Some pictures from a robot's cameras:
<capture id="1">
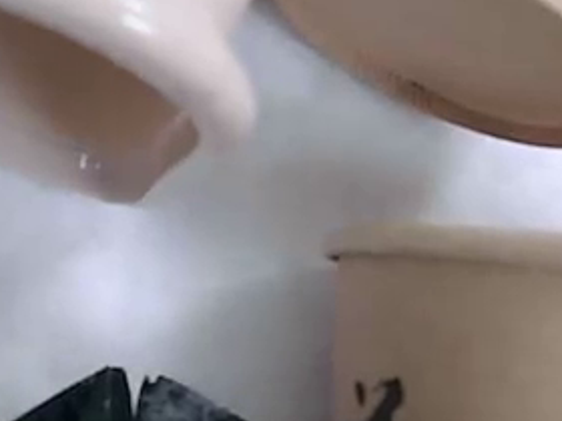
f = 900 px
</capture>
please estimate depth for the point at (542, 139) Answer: about 0.147 m
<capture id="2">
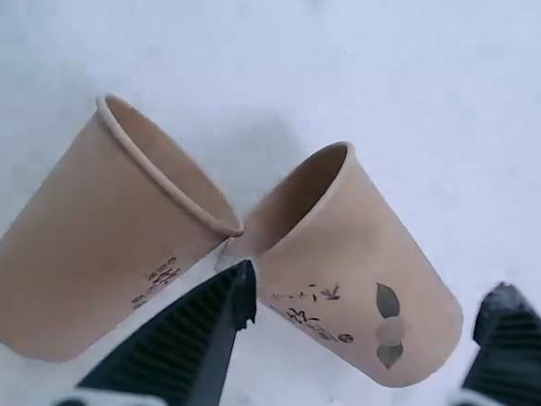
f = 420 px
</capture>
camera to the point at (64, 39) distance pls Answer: about 0.195 m
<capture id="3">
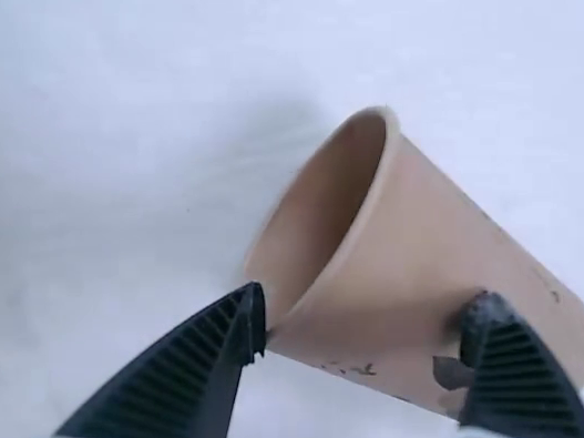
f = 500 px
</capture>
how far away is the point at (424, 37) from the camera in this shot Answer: about 0.165 m
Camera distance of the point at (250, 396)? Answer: about 0.191 m
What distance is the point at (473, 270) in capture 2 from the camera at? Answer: about 0.225 m
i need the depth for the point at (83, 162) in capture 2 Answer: about 0.140 m
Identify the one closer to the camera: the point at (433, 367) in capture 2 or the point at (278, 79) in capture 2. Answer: the point at (433, 367) in capture 2
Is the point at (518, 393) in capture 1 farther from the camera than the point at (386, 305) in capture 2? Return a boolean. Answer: false
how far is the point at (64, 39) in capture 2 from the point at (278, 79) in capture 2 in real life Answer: about 0.100 m
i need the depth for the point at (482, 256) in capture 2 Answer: about 0.224 m
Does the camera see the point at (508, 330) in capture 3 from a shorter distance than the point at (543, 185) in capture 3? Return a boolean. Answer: true
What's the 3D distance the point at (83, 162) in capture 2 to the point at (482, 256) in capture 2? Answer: about 0.199 m
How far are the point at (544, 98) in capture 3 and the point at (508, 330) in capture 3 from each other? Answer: about 0.098 m
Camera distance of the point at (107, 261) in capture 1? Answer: about 0.139 m
